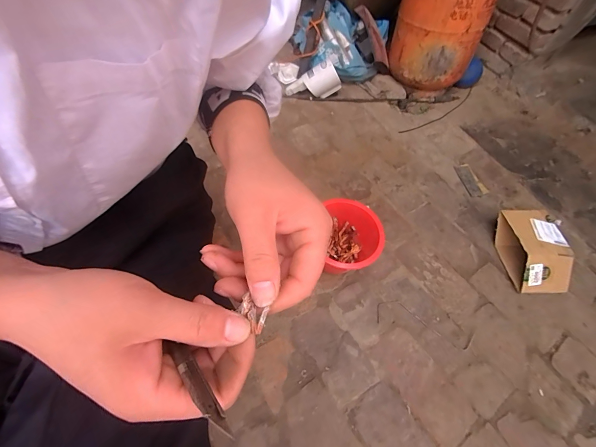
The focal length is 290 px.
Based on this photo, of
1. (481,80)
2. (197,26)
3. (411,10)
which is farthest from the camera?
(481,80)

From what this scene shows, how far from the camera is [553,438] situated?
605 millimetres

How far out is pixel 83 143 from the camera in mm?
202

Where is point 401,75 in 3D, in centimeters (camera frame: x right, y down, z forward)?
(41.7, -59.7, 118.3)

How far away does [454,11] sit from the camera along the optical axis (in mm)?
956

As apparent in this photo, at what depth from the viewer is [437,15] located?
978 millimetres

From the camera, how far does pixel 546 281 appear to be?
761mm

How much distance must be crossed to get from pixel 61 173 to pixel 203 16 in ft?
0.467

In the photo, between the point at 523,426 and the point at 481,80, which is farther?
the point at 481,80

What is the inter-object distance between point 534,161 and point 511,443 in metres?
0.928

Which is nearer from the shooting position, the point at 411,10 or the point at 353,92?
the point at 411,10

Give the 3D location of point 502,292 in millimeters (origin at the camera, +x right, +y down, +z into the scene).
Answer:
(544, 185, 782)

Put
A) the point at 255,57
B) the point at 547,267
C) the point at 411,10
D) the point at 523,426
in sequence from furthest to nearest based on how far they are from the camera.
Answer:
the point at 411,10 → the point at 547,267 → the point at 523,426 → the point at 255,57

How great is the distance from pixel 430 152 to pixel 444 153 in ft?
0.197

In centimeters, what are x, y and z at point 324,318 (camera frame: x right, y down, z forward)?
(6.4, 22.9, 70.7)

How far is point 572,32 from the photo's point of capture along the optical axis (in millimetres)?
1140

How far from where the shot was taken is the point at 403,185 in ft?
3.175

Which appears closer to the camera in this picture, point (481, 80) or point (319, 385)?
point (319, 385)

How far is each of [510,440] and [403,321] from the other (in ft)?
0.953

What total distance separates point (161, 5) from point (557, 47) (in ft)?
5.173

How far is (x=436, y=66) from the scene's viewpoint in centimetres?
109.5

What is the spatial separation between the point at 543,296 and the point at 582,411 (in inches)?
10.15

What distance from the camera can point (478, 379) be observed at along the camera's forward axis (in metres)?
0.655
